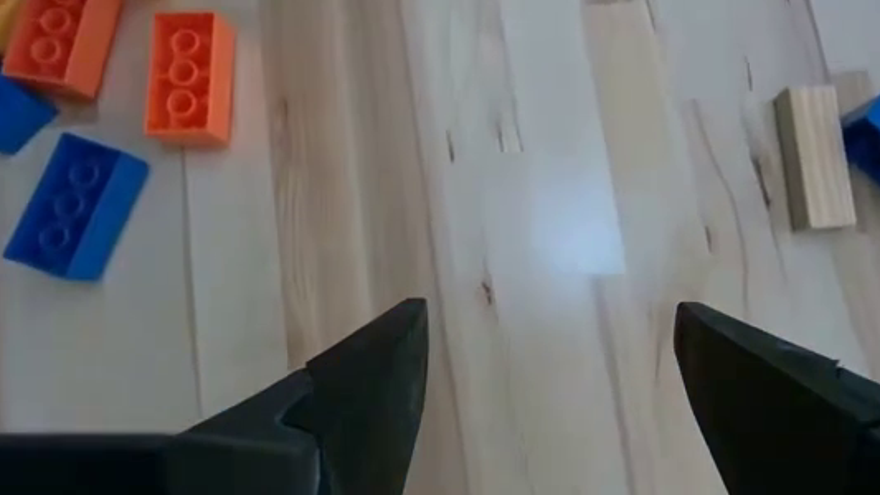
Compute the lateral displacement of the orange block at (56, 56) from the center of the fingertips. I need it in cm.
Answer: 23.0 left
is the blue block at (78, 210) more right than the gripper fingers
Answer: No
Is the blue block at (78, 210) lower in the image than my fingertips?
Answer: No
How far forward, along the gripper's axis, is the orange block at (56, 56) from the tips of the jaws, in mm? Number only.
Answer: 176
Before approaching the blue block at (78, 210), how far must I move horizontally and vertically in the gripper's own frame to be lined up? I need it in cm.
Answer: 21.1 left, 2.2 down
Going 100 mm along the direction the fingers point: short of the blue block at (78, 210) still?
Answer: Yes
